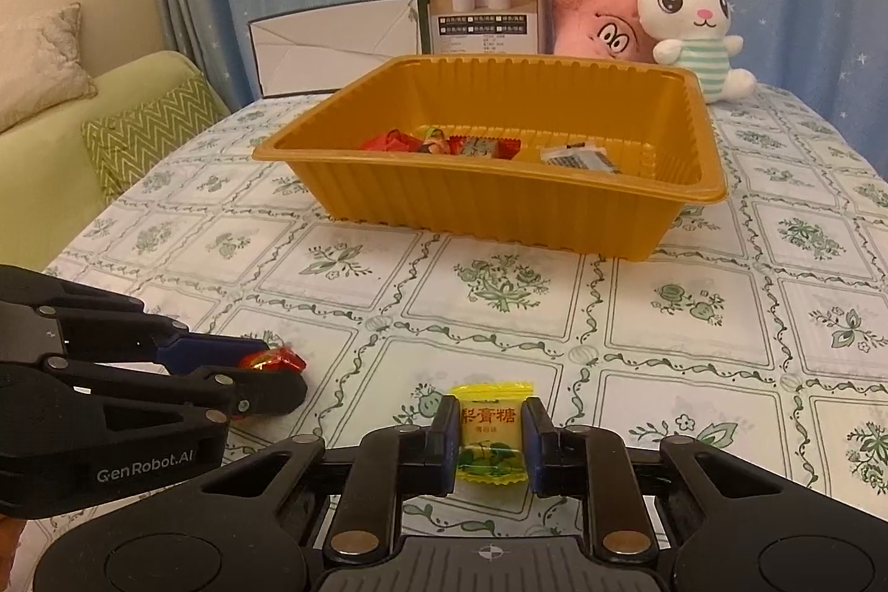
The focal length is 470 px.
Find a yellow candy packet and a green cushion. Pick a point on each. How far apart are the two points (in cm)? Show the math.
Yellow candy packet: pixel (489, 458), depth ≈ 13.1 cm
Green cushion: pixel (126, 143), depth ≈ 88.2 cm
Difference across the image ≈ 104.1 cm
Depth difference = 88.2 − 13.1 = 75.1 cm
Distance = √(difference across the image² + depth difference²) = √(104.1² + 75.1²) = 128.4 cm
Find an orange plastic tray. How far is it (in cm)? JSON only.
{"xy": [647, 115], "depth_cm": 34.7}
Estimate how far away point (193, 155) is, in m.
0.44
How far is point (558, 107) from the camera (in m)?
0.37
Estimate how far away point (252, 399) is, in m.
0.16
